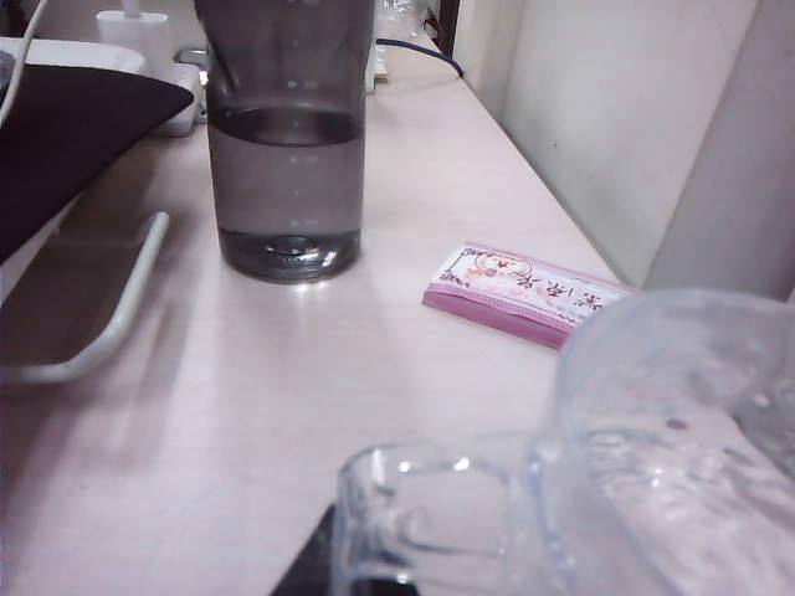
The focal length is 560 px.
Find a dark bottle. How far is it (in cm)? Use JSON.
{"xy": [288, 58], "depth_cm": 21.5}
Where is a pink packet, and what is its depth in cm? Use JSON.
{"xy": [526, 297], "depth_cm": 25.6}
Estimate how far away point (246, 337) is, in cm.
23.1
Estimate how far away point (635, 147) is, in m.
0.34
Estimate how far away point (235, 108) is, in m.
0.23
